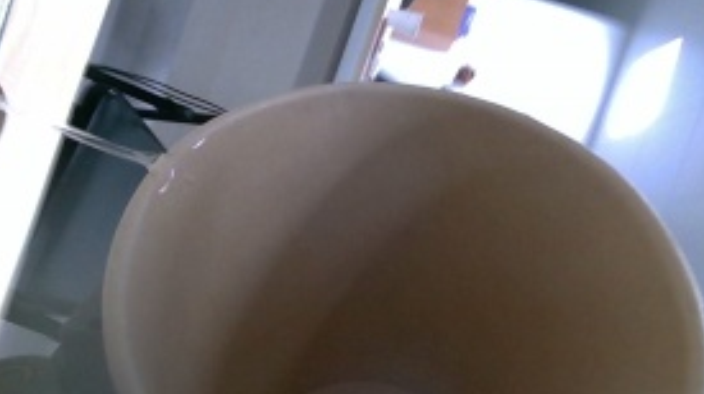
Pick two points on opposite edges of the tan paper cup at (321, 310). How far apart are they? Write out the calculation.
True size: about 7.3 cm
Edges: (106, 310), (702, 310)
Size in the image = 702 - 106 = 596 px
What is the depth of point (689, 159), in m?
2.466
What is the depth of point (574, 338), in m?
0.090
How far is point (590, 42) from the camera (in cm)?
252.3
